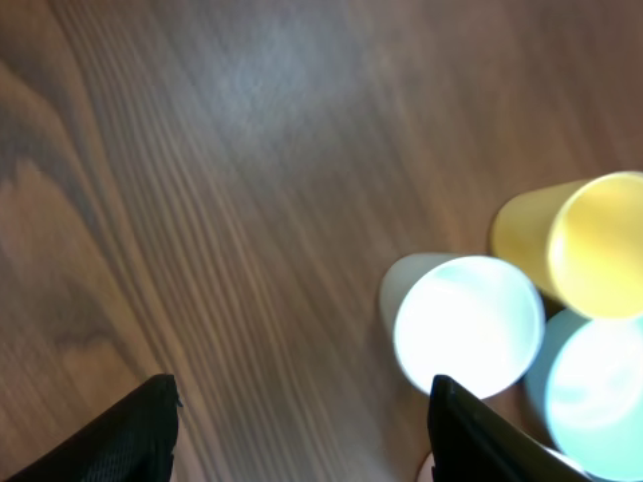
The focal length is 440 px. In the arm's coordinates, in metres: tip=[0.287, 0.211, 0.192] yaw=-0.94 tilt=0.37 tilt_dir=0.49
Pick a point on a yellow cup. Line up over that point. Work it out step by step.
Yellow cup: pixel (595, 234)
Going straight down, the gripper lands at: (288, 265)
Offset right in the picture ≈ 0.187 m
Offset up in the picture ≈ 0.025 m
Picture right, in the arm's axes = (cos(yaw), sin(yaw)) = (cos(-0.94), sin(-0.94)) = (0.590, -0.808)
Picture up, in the arm's axes = (-sin(yaw), cos(yaw)) = (0.808, 0.590)
Move = offset right × picture right + offset up × picture up = 0.187 × (0.590, -0.808) + 0.025 × (0.808, 0.590) = (0.131, -0.136) m
Goal = tip + move = (0.287, 0.211) + (0.131, -0.136) = (0.418, 0.075) m
Length of the move = √(0.131² + (-0.136)²) = 0.189 m
Lined up to begin with (within 0.02 m)? 0.189 ≥ 0.02, so no
